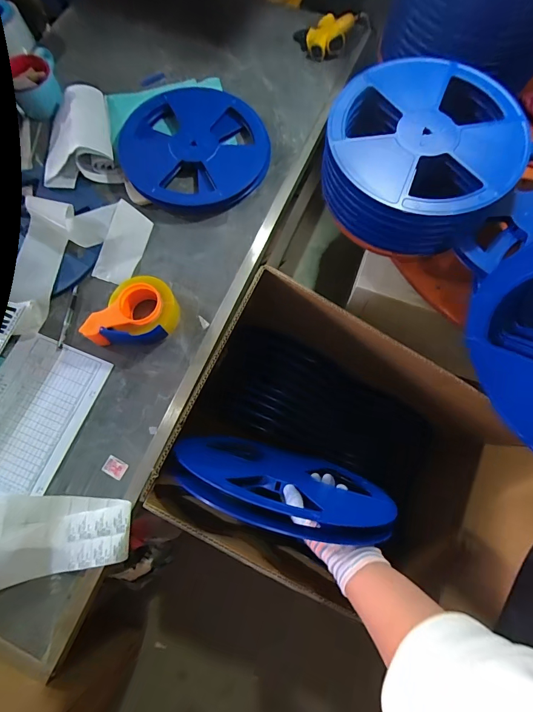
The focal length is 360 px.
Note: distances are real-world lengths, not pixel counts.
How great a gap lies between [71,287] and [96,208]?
0.188 metres

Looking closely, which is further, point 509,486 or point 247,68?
point 247,68

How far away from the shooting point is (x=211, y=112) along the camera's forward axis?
842 mm

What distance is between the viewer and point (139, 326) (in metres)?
0.675

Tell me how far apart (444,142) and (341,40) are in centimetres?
54.2

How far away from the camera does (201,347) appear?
70.8 centimetres

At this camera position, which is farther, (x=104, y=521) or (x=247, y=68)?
(x=247, y=68)

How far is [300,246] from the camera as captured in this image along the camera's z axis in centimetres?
134.1

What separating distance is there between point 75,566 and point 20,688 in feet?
0.573

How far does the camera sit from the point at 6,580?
0.593m

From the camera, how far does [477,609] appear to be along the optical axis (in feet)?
1.829

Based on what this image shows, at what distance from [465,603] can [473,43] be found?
1001 millimetres

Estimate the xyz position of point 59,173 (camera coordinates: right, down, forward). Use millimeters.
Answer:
(-457, -402, 792)

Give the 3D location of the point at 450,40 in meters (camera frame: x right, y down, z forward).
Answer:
(0.346, -0.593, 0.676)

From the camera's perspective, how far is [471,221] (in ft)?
1.849

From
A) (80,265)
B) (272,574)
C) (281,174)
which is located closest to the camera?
(272,574)

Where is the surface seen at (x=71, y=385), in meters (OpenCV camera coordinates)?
(-0.377, 0.057, 0.695)

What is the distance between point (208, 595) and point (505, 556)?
2.271ft

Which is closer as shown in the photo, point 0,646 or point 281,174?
point 0,646

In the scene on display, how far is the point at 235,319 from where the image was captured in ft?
1.689

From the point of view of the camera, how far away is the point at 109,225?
30.27 inches

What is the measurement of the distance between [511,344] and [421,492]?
372mm

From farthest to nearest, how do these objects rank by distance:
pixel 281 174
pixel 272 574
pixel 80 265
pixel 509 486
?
pixel 281 174 → pixel 80 265 → pixel 509 486 → pixel 272 574
